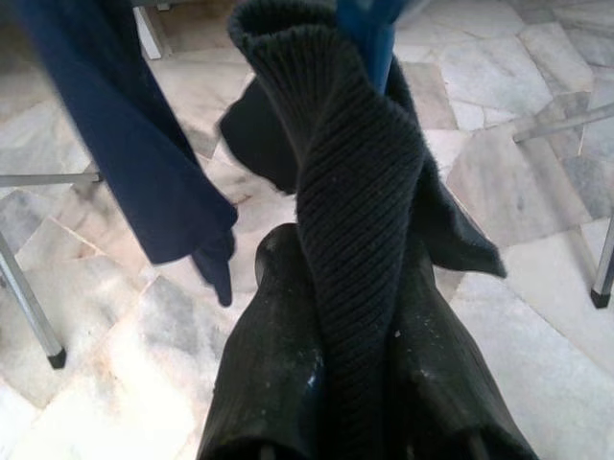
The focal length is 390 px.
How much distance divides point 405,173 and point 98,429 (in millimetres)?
828

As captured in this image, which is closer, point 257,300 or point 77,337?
point 257,300

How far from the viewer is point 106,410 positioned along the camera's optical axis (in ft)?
2.31

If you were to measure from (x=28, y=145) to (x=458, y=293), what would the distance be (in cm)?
115.7

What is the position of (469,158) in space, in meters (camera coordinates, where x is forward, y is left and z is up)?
(0.909, -0.371, 0.167)

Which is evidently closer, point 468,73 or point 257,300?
point 257,300

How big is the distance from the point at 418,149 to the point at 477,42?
123.6cm

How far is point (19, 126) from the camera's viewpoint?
109.8 cm

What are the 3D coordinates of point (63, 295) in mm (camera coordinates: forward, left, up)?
(824, 525, -139)

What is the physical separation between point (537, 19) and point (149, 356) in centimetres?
132.8

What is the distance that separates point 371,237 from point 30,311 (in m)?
0.83

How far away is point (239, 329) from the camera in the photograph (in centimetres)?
6.3

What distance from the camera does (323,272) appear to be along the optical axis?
6.1 cm

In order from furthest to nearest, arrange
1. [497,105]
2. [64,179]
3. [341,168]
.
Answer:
[497,105]
[64,179]
[341,168]

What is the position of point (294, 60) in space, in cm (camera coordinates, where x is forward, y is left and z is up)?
(6.2, 0.3, 2.7)

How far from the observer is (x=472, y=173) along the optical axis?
2.917 feet

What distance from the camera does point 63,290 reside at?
2.719 feet

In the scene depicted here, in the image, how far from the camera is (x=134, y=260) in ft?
2.79

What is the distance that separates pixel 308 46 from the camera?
6.0 cm

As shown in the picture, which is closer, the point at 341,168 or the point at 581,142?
the point at 341,168

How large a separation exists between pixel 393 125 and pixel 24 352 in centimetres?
95.3

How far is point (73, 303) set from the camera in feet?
2.67

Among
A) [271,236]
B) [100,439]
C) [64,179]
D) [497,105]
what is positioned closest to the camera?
[271,236]
